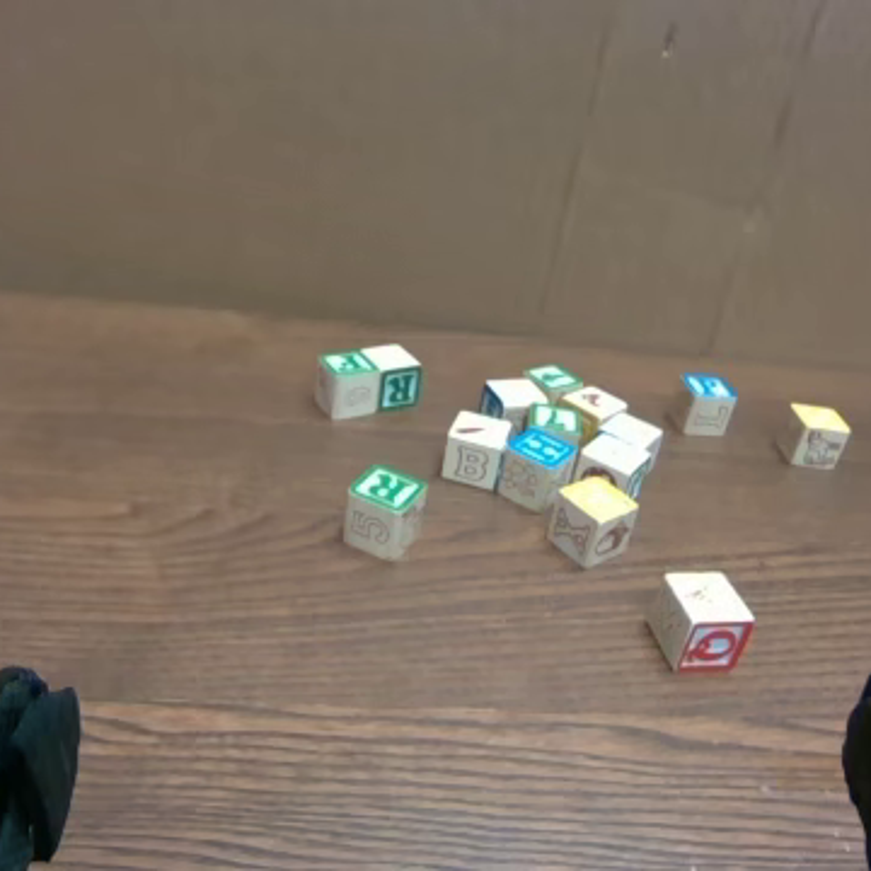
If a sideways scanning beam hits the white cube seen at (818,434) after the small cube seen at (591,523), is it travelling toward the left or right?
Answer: right
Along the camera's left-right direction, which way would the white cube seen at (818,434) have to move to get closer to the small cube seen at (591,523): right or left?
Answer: left
